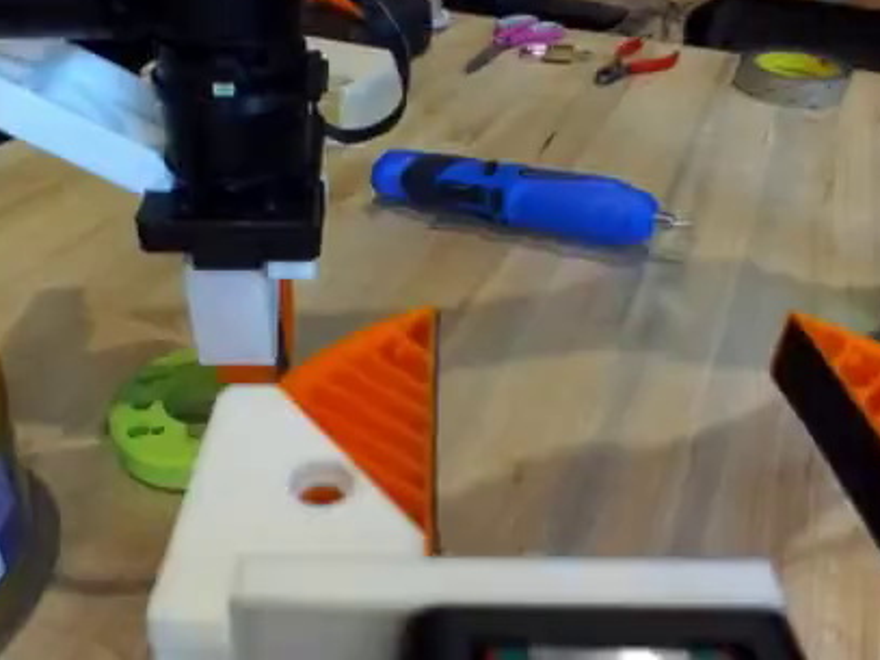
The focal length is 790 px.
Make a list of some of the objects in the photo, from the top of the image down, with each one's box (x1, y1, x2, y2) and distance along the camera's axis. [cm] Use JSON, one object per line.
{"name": "red pliers", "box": [595, 37, 679, 87], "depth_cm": 86.6}
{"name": "tape roll", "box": [733, 50, 852, 108], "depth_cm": 77.2}
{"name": "blue electric screwdriver", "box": [372, 149, 685, 247], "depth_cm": 52.6}
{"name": "green plastic disc", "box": [108, 348, 225, 491], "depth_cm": 37.3}

